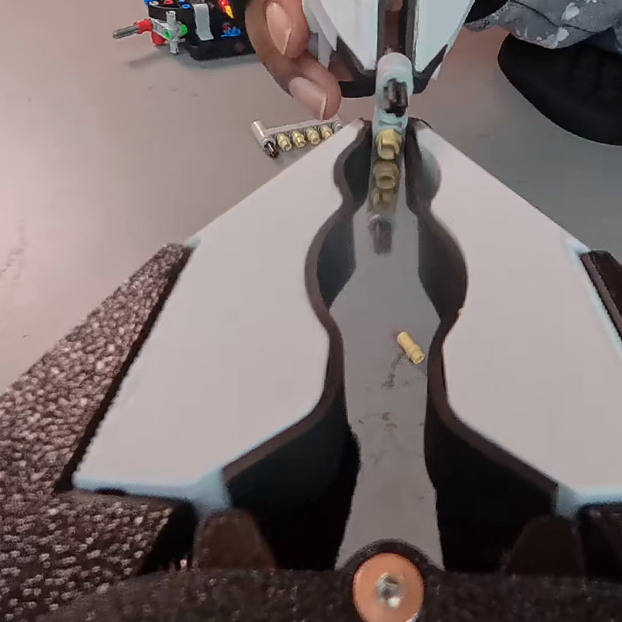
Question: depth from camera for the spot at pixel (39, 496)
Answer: 2.8 inches.

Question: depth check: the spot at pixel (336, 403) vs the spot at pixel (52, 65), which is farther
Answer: The spot at pixel (52, 65).

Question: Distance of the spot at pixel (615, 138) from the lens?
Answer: 12.6 inches.

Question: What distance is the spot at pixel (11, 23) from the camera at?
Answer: 14.5 inches.

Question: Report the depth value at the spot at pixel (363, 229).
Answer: 10.9 inches.

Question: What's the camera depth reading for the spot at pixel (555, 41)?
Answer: 12.9 inches.

